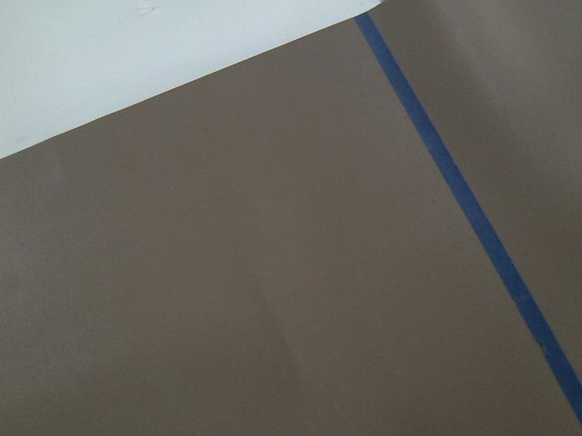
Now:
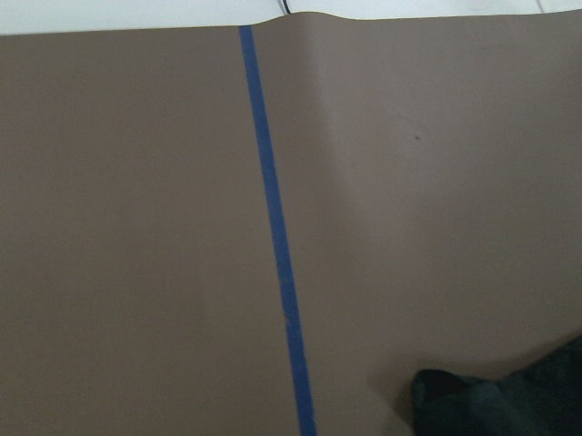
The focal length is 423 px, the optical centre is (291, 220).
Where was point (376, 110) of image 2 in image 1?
[554, 56]
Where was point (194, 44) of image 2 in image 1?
[312, 56]
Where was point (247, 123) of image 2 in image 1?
[404, 124]
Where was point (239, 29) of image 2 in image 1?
[356, 20]
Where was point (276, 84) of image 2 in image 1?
[421, 67]
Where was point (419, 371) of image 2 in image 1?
out of view
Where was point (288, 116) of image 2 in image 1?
[449, 99]
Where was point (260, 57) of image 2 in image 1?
[390, 43]
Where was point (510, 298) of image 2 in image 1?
out of view
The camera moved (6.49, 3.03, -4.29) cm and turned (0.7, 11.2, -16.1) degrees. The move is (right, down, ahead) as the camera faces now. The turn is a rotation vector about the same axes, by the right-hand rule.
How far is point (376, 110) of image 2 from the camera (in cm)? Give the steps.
Match in image 1: (554, 56)
Lens distortion: small
With the camera's turn undone = (554, 56) rotated by (-0.7, -11.2, 16.1) degrees = (480, 138)
Shift in x = 480 - 376 = 104 px
Pixels from centre = 480 - 291 = 189 px
Depth = (focal length · move right - pixels from centre · move ahead) / shift = (423 · 6.49 - 189 · (-4.29)) / 104 = (2745.27 - (-810.81)) / 104 = 3556.08 / 104 = 34.2 cm
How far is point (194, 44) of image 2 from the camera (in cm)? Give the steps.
Match in image 1: (312, 56)
Lens distortion: small
With the camera's turn undone = (312, 56) rotated by (-0.7, -11.2, 16.1) degrees = (274, 63)
Shift in x = 274 - 194 = 80 px
Pixels from centre = 274 - 291 = -17 px
Depth = (focal length · move right - pixels from centre · move ahead) / shift = (423 · 6.49 - (-17) · (-4.29)) / 80 = (2745.27 - 72.93) / 80 = 2672.34 / 80 = 33.4 cm
